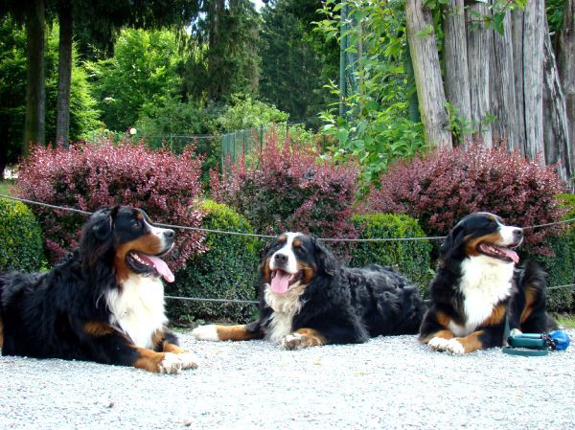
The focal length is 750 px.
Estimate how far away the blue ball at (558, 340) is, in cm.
718.8
